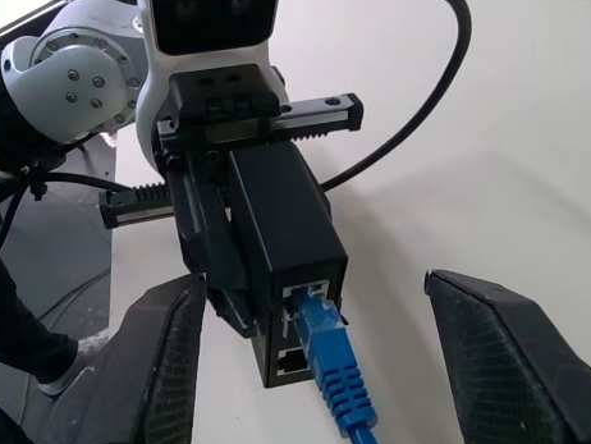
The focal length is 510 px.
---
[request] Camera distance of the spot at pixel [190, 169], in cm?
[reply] 15.9
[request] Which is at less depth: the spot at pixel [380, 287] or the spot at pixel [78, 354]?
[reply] spot at pixel [380, 287]
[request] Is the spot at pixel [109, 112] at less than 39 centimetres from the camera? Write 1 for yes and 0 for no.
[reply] 1
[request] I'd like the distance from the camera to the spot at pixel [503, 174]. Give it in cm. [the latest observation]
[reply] 27.5
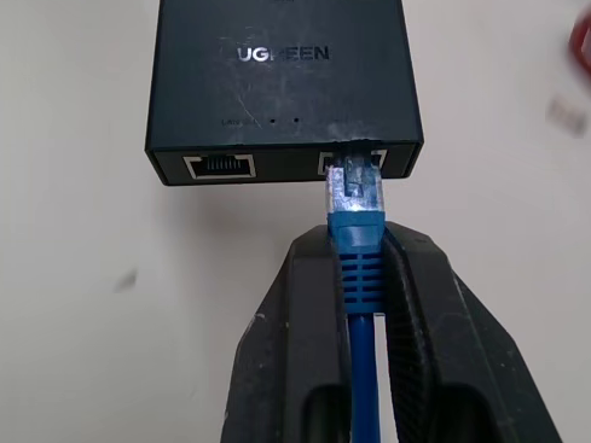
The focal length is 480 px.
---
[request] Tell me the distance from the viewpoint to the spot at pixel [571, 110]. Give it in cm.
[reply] 26.1
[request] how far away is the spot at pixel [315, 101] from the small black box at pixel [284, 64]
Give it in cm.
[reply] 1.1
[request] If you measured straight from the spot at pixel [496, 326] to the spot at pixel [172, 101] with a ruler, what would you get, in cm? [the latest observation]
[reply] 7.2
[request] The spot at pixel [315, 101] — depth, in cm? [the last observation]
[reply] 9.7
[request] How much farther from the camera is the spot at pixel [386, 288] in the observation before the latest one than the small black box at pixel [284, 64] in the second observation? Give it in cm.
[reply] 14.3
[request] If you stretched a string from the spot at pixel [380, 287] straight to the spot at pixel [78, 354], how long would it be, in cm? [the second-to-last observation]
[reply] 110.4
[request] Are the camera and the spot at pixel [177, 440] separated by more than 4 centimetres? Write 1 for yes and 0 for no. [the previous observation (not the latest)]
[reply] 1
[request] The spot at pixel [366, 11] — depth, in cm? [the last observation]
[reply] 10.7
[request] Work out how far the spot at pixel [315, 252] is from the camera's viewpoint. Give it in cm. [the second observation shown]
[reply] 8.3
